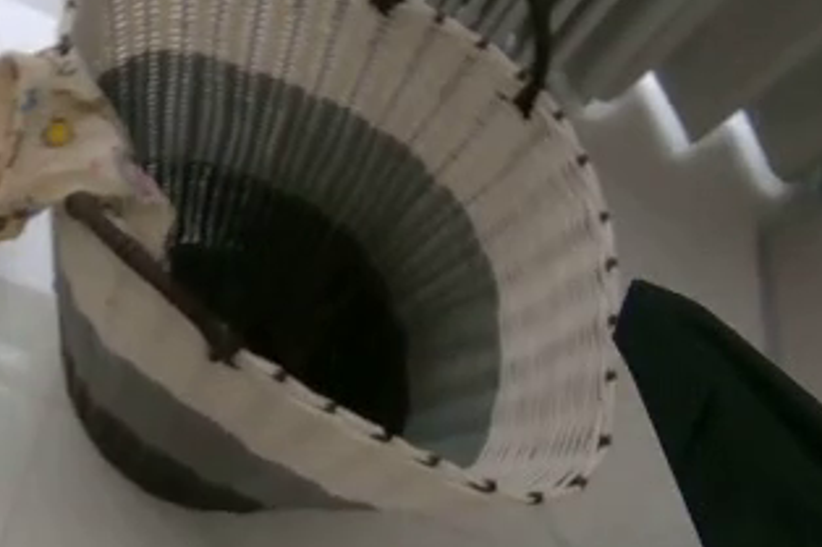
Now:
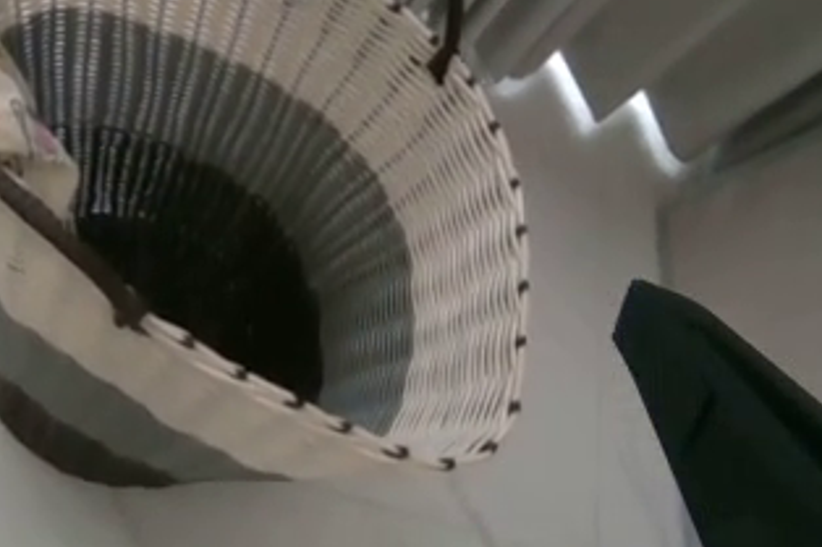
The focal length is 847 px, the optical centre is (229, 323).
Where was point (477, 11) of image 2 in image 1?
[567, 31]
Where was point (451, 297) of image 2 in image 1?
[539, 329]
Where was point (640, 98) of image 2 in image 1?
[739, 118]
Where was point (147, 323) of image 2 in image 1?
[240, 358]
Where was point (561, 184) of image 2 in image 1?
[653, 208]
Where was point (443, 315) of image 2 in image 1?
[531, 347]
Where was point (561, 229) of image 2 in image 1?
[650, 256]
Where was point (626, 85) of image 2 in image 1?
[725, 104]
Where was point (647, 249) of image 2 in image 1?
[748, 274]
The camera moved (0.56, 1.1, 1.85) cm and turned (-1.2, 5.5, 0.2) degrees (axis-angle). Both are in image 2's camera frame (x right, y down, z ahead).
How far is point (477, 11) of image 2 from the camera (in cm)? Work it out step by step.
Same point in image 1: (567, 31)
Lens distortion: small
Corrected for the turn = (567, 31) rotated by (1.2, -5.5, -0.2) degrees = (477, 20)
Shift in y = 20 - 11 = 9 px, too small to triangulate
Depth by eye: about 124.2 cm
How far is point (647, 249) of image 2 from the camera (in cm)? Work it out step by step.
Same point in image 1: (748, 274)
Lens distortion: small
Corrected for the turn = (748, 274) rotated by (1.2, -5.5, -0.2) degrees = (643, 258)
Shift in y = 258 - 249 = 9 px, too small to triangulate
Depth by eye: about 139.1 cm
